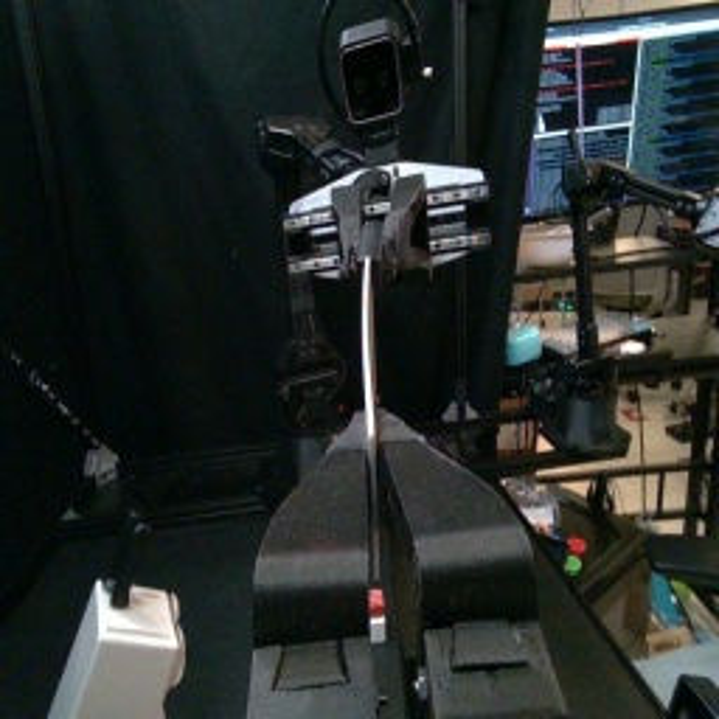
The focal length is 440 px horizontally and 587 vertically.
Q: Depth reading at the point at (501, 571), in millimeters? Reply in plain English.
A: From where the picture was taken, the point at (501, 571) is about 72 millimeters away.
Q: What's the depth to the point at (492, 630), in millimeters? Reply in plain English.
A: The picture puts the point at (492, 630) at a depth of 71 millimeters.
Q: I'd like the distance from the camera to the point at (346, 627). Measure in millimeters. Reply in plain English.
A: The point at (346, 627) lies at roughly 70 millimeters from the camera.
Q: For the log: distance between the point at (492, 630) and the point at (501, 571), in millimeters? Reply in plain English.
A: Between the point at (492, 630) and the point at (501, 571), the distance is 7 millimeters.
